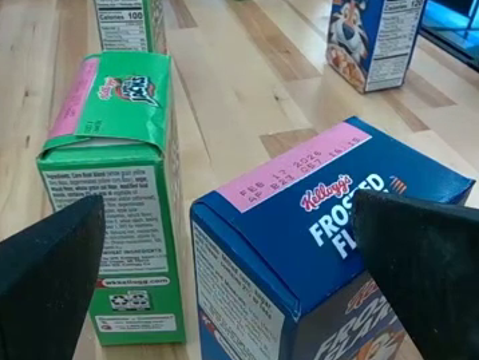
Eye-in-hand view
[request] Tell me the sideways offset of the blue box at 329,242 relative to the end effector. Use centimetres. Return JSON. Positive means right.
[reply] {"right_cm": 2.6}
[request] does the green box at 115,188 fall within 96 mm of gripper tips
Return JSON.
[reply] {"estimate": true}
